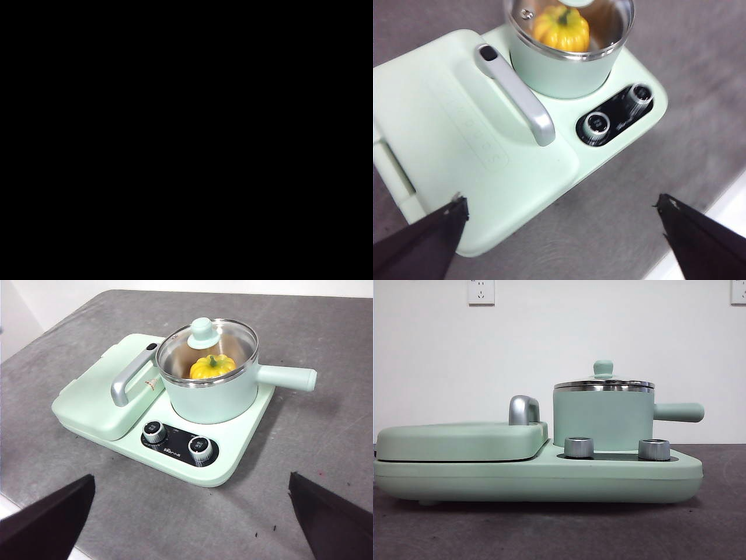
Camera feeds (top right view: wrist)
Query: If I want the fingers aimed exactly at the curved grey griddle handle at pixel column 516, row 93, how do I shift them without going forward?
Result: left by 5.3cm, then up by 1.7cm
Query: Along the approach axis only, how far from the fingertips to the curved grey griddle handle at pixel column 516, row 93?
Result: about 18.4cm
Query: How far do the fingertips need to slide left or right to match up with the wide flat mint-green griddle cover at pixel column 460, row 134?
Result: left by 11.9cm
Query: How deep is the wide flat mint-green griddle cover at pixel column 460, row 134 relative to the fingertips, in the gripper's pointing direction?
Result: about 18.3cm
